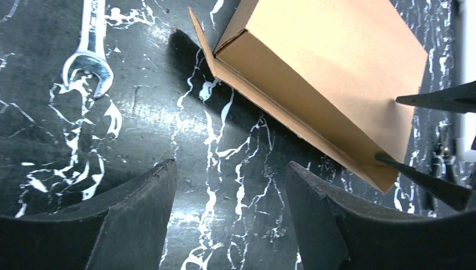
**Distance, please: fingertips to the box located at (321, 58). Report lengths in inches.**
Around 5.9 in to the box located at (321, 58).

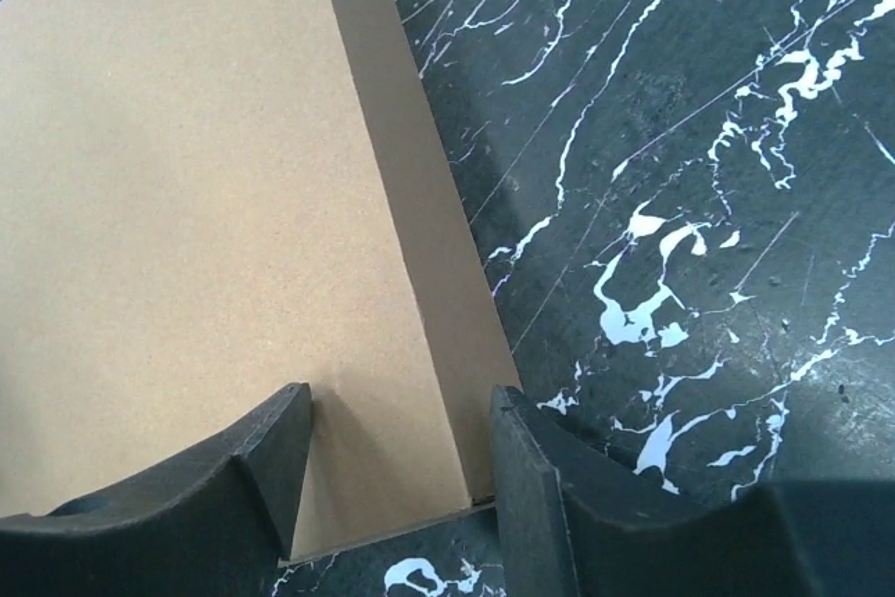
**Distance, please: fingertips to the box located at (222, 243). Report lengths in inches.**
Around 2.9 in to the box located at (222, 243).

